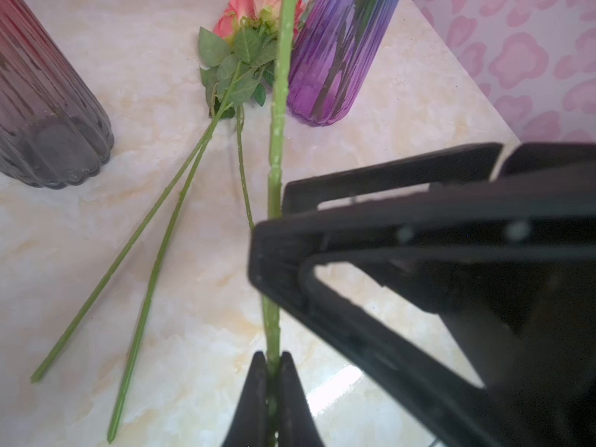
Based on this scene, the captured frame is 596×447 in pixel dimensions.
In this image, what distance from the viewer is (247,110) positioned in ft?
1.102

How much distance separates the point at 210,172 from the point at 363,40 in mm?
214

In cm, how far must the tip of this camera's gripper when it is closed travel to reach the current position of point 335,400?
20.3

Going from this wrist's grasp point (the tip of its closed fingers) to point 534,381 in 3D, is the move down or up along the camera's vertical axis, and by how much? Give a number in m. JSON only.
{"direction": "up", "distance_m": 0.022}

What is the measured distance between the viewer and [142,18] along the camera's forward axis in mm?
328

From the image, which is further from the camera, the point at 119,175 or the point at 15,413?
the point at 119,175

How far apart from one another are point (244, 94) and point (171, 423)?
325 millimetres

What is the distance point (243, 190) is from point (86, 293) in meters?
0.182

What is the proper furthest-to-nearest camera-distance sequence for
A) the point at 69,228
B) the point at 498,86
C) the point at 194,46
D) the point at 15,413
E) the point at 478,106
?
the point at 498,86
the point at 478,106
the point at 194,46
the point at 69,228
the point at 15,413

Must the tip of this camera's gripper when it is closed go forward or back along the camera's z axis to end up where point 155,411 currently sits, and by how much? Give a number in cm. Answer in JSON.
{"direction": "forward", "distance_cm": 10.7}

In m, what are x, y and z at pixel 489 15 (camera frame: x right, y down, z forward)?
(0.376, -0.388, 0.545)

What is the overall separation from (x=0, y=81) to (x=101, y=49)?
0.660 ft

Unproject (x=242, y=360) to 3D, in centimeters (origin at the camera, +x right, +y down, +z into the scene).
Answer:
(-5.4, 12.3, 23.6)

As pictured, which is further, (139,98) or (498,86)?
(498,86)

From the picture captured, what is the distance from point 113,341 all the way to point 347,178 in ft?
0.780

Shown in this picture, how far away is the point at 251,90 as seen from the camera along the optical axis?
0.303 meters

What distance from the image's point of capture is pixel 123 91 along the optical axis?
11.15 inches

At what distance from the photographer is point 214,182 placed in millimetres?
285

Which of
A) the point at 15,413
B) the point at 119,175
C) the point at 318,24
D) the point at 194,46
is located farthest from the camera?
the point at 194,46

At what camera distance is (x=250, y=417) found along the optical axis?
0.208 ft

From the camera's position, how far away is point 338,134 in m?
0.376

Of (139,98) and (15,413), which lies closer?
(15,413)

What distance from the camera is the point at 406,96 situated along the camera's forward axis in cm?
46.0

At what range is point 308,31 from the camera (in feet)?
0.944

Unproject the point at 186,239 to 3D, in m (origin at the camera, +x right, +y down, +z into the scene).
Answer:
(-0.119, 0.016, 0.253)

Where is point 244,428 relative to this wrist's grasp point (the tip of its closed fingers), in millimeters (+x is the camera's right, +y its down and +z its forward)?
(-2, -4, -33)

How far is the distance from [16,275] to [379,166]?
0.983ft
